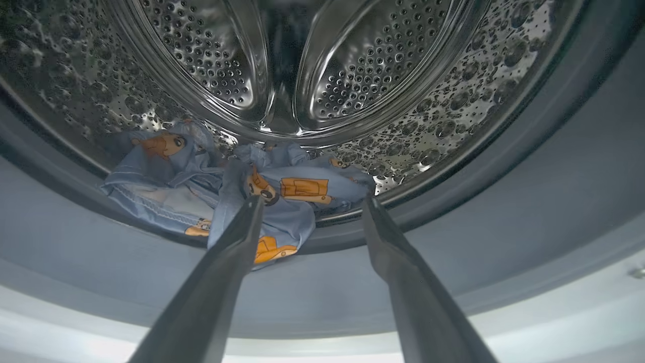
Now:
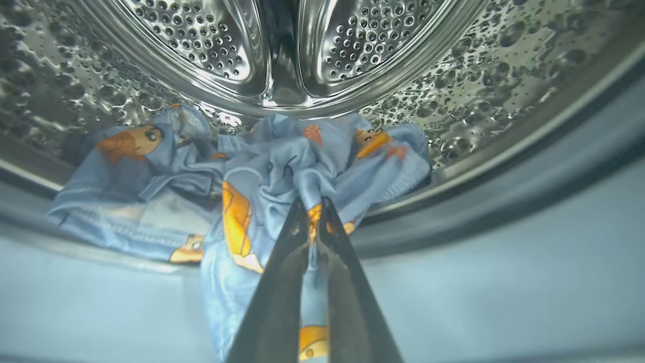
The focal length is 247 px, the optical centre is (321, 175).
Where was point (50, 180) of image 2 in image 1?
[94, 164]
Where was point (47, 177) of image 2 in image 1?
[92, 162]
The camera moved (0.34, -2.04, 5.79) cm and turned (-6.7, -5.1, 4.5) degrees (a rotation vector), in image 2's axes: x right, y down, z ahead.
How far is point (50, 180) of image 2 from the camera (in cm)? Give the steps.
Same point in image 1: (94, 164)
Lens distortion: too large to triangulate
Depth by eye ~ 13.9 cm
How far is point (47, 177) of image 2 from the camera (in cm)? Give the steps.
Same point in image 1: (92, 162)
Lens distortion: too large to triangulate
Depth by eye ~ 13.9 cm
